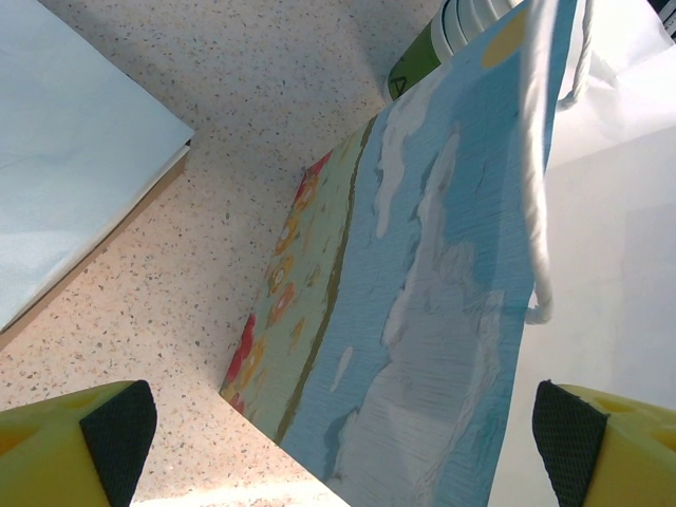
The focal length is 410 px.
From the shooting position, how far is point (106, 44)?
0.320m

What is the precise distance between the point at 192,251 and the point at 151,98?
11.7 centimetres

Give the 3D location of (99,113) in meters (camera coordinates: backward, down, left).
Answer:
(-0.255, -0.087, 0.149)

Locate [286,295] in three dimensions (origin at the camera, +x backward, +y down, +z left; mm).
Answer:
(-286, 29, 35)

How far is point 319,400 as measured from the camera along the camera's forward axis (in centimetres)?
18.0

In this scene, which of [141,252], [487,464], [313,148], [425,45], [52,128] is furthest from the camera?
[313,148]

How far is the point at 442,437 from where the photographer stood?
112 millimetres

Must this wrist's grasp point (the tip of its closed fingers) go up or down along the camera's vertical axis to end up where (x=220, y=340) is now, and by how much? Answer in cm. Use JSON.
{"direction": "down", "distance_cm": 3.6}

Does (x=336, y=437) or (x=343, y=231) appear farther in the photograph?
(x=343, y=231)

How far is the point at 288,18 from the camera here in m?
0.397

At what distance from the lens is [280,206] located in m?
0.365

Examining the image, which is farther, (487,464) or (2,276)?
(2,276)

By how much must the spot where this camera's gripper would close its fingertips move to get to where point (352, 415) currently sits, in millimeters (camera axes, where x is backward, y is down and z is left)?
(-61, 27, -4)

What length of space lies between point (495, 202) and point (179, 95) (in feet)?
0.984

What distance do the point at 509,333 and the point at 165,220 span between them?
0.284 metres

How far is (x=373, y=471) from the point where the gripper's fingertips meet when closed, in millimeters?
52

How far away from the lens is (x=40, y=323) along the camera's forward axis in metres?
0.276

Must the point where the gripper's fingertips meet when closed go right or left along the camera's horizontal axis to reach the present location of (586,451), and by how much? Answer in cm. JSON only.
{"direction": "right", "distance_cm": 4.4}

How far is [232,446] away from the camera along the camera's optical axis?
319mm

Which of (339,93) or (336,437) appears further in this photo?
(339,93)

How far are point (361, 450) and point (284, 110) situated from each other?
0.319 m

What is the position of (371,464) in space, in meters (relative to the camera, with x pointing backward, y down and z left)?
(-0.133, 0.069, -0.011)

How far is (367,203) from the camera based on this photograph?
22.5cm

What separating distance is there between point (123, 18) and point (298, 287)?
265 mm

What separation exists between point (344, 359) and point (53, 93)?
236 mm

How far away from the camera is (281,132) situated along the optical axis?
1.235 feet

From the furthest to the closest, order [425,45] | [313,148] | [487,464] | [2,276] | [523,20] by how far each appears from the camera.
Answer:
[313,148]
[425,45]
[2,276]
[523,20]
[487,464]
